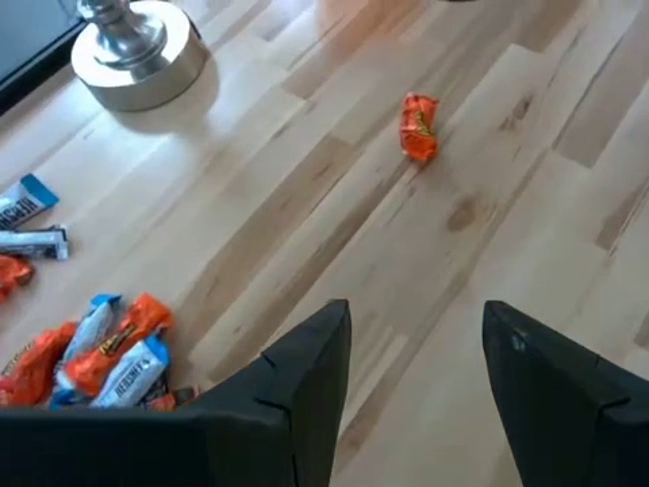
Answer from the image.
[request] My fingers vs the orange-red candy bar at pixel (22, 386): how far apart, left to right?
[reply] Close to 275 millimeters left.
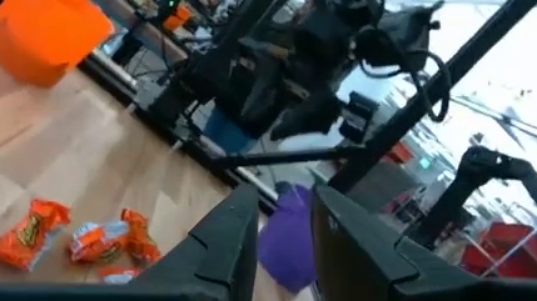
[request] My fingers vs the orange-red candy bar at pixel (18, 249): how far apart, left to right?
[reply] Close to 181 millimeters left.
